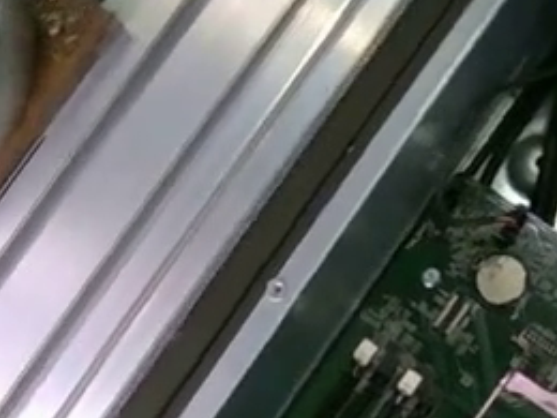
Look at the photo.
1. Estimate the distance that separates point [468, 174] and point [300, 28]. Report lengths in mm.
106 mm
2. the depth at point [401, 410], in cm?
32.3 cm
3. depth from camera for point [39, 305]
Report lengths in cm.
38.8 cm
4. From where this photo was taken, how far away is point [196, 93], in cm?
39.8 cm
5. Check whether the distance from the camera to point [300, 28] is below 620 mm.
yes
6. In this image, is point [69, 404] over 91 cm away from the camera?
no
